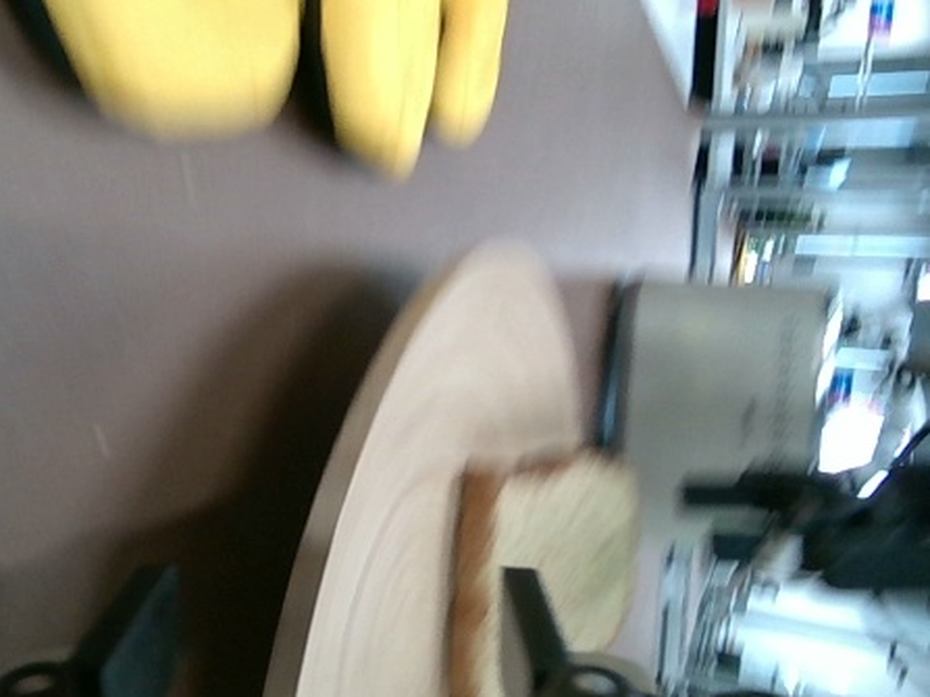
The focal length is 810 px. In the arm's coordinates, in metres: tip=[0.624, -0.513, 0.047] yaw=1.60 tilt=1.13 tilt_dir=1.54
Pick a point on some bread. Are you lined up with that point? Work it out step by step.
Bread: pixel (558, 517)
Going straight down, the gripper lands at: (124, 583)
Offset right in the picture ≈ 0.232 m
Offset up in the picture ≈ -0.060 m (as if seen from straight overhead; perspective puts the point's pixel above the landing spot)
Picture right, in the arm's axes = (cos(yaw), sin(yaw)) = (cos(1.60), sin(1.60)) = (-0.029, 1.000)
Picture up, in the arm's axes = (-sin(yaw), cos(yaw)) = (-1.000, -0.029)
Move = offset right × picture right + offset up × picture up = 0.232 × (-0.029, 1.000) + (-0.060) × (-1.000, -0.029) = (0.053, 0.234) m
New position = tip + move = (0.624, -0.513) + (0.053, 0.234) = (0.677, -0.279) m
Length of the move = √(0.053² + 0.234²) = 0.240 m
Lined up (within 0.02 m)? 0.240 ≥ 0.02, so no
